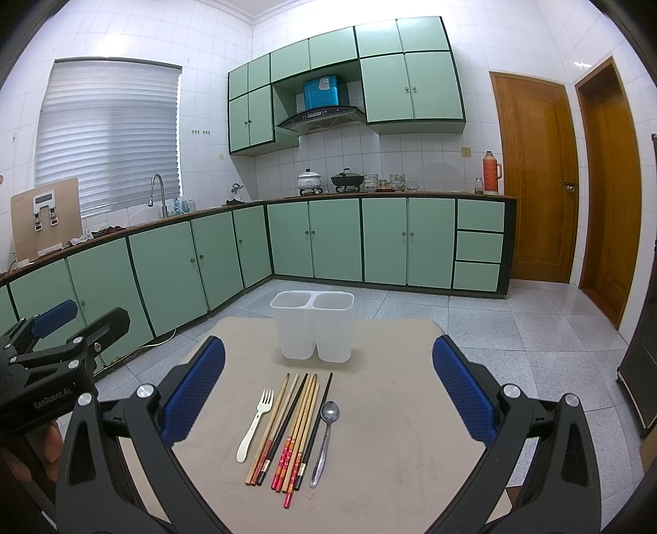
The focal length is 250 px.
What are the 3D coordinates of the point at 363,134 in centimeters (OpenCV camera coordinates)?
(32.5, -131.1, 218.9)

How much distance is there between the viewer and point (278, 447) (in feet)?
0.928

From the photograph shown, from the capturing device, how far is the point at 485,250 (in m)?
1.574

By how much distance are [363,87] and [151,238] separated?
190.4cm

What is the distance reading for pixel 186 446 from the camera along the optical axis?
26.2 cm

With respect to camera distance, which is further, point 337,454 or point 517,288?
point 517,288

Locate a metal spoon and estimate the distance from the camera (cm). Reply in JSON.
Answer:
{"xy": [325, 436], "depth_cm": 30.2}

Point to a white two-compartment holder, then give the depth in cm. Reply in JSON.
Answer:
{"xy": [313, 331], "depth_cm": 45.9}

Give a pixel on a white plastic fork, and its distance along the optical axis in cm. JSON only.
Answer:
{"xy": [256, 423], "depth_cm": 32.2}

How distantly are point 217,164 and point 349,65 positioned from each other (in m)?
1.622

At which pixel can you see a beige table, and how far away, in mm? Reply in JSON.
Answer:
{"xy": [394, 431], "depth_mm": 297}

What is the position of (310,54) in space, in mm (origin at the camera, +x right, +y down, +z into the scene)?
(-178, -1967, 1675)

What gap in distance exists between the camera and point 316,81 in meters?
1.891

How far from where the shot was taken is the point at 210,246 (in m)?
1.711

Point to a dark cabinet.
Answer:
[645,370]

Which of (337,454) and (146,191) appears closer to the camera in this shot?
(337,454)

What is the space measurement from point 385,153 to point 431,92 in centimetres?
80.2

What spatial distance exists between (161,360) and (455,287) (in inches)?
82.20

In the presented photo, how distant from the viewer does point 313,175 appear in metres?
2.226

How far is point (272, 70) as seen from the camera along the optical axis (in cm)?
187.0

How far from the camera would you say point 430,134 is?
1925 millimetres

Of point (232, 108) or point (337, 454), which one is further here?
point (232, 108)
